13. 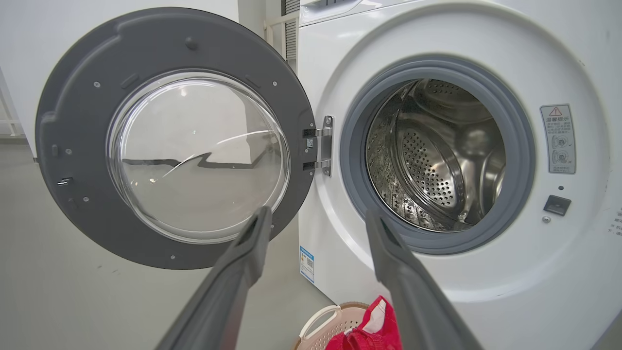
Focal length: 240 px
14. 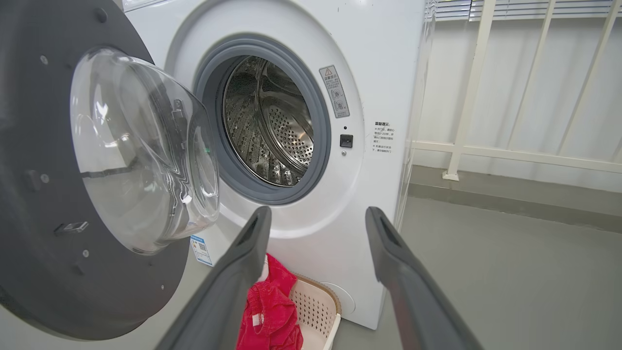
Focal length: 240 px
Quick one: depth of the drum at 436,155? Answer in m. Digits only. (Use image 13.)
0.790
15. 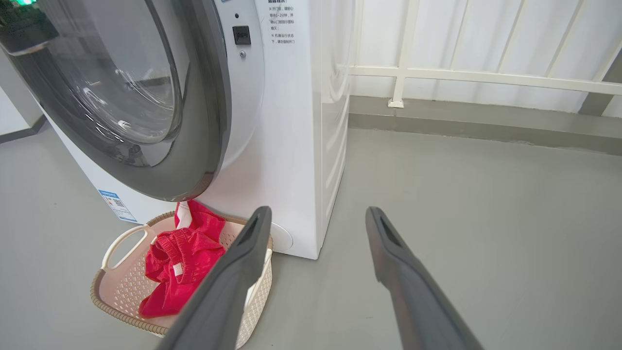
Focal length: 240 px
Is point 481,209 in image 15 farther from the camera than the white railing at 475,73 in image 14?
No.
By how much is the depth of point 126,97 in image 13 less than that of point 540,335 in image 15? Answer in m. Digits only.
0.083
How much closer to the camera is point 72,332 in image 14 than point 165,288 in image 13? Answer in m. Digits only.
0.595
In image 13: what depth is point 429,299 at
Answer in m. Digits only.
0.065
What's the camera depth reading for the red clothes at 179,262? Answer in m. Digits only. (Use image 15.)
0.471
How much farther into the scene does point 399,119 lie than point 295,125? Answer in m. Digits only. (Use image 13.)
0.311
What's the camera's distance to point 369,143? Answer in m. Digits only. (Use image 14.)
0.414
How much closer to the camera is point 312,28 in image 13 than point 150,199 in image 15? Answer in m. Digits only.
0.087
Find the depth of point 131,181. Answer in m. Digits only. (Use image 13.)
0.402
